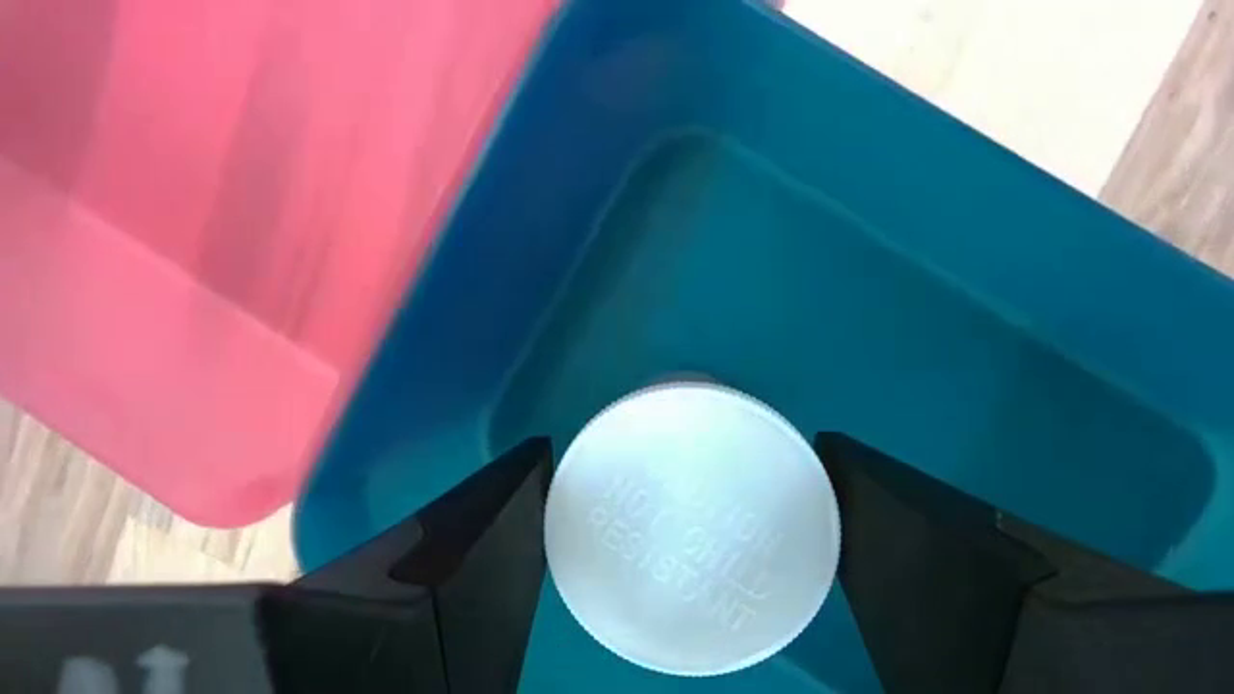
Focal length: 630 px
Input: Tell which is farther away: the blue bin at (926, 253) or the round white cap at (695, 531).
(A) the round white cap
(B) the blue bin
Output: B
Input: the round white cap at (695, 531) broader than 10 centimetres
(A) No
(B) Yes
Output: A
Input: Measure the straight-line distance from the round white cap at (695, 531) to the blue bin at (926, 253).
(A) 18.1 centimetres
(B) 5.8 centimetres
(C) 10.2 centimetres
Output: C
